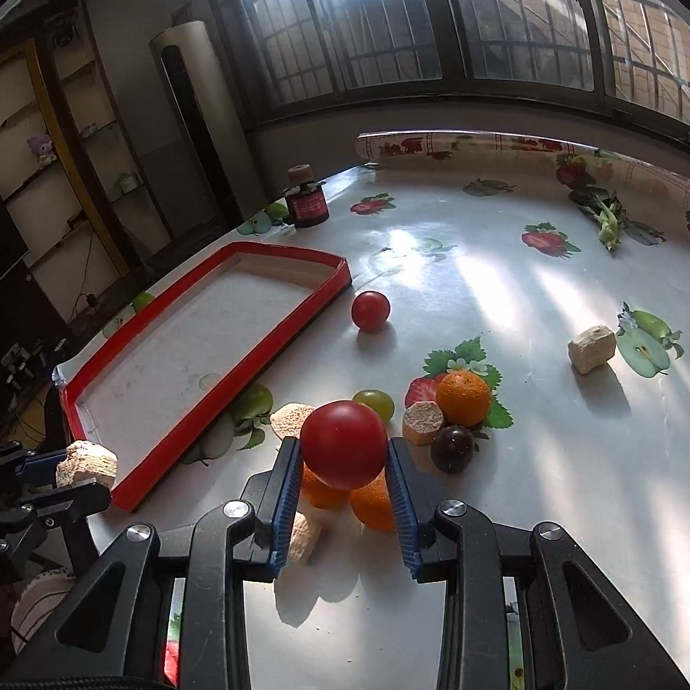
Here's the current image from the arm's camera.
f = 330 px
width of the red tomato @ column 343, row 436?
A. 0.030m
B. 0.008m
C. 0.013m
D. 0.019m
A
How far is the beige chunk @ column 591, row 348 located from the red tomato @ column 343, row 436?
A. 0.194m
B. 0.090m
A
